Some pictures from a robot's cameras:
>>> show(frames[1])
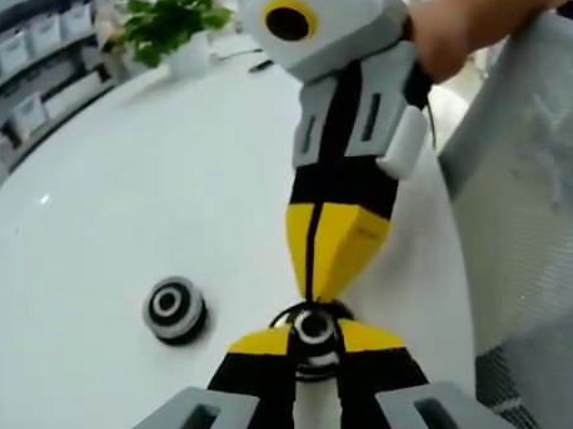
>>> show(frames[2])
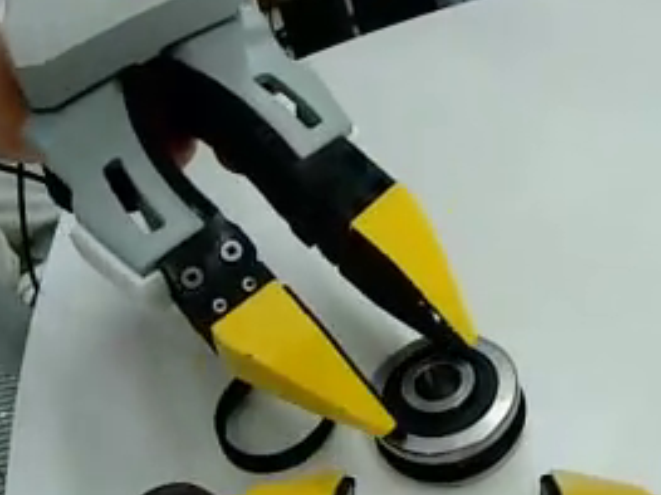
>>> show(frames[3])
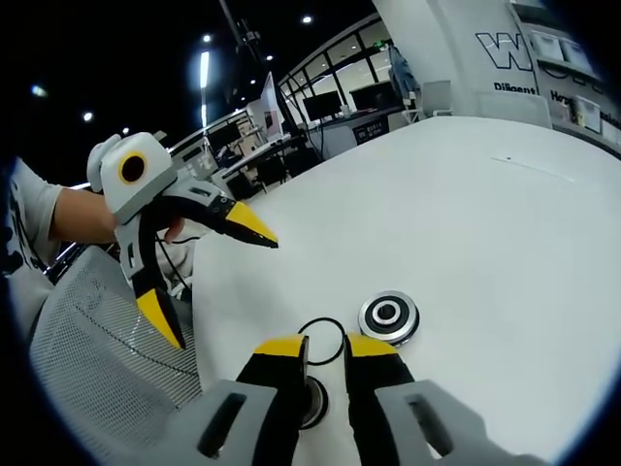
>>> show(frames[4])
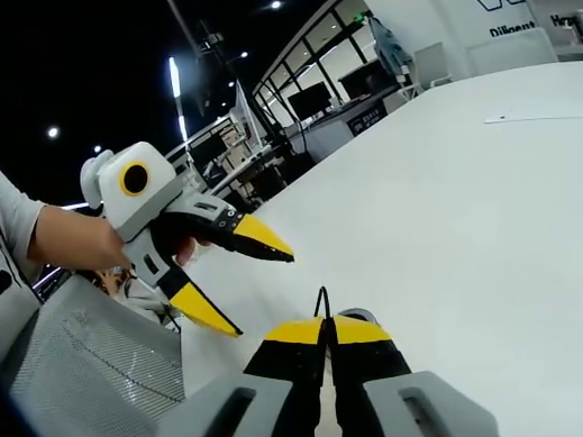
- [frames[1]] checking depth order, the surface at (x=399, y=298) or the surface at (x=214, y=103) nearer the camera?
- The surface at (x=399, y=298).
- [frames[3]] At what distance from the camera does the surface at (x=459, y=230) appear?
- Approx. 18.6 cm.
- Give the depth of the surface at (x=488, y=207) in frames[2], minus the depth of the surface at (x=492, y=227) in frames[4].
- 8.6 cm.
